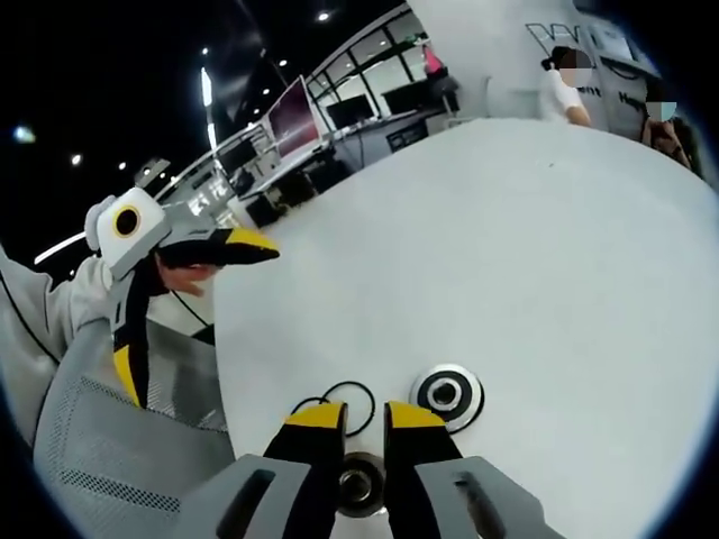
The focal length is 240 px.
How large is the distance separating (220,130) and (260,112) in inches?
33.49

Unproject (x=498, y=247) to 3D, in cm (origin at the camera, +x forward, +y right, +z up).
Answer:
(20.3, 13.3, 3.7)

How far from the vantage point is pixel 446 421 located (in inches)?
4.11

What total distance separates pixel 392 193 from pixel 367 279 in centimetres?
22.3

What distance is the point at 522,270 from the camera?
172 mm

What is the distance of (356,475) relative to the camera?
9.8 cm

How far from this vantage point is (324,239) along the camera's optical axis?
1.199 ft

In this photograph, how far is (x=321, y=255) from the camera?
0.33 meters

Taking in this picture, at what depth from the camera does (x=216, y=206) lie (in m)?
3.69

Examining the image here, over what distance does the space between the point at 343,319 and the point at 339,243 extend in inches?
5.83

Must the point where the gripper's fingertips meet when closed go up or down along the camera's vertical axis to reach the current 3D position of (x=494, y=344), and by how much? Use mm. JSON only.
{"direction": "up", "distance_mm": 21}

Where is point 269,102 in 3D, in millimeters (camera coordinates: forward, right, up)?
(3244, -1773, 3469)

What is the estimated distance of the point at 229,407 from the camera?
0.19m

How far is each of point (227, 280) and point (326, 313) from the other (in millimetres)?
315

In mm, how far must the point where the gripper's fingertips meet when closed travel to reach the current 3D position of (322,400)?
56

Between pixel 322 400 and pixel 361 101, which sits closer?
pixel 322 400

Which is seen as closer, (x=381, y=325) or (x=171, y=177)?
(x=381, y=325)

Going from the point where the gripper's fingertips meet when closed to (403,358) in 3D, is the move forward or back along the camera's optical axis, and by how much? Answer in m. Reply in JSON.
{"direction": "forward", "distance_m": 0.039}

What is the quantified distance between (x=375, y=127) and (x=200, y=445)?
2177mm

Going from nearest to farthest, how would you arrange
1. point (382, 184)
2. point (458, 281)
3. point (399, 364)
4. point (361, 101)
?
1. point (399, 364)
2. point (458, 281)
3. point (382, 184)
4. point (361, 101)

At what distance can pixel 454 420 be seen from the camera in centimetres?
10.3

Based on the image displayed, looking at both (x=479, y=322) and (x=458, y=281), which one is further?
(x=458, y=281)

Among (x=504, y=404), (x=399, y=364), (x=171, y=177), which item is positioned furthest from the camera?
(x=171, y=177)

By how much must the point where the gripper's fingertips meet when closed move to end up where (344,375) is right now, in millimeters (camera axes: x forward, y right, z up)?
(48, -18, -8)

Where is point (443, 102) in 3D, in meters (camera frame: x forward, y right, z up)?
(1.618, 0.746, 1.692)

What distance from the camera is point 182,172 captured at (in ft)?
10.37

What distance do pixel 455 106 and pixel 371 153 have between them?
95.3cm
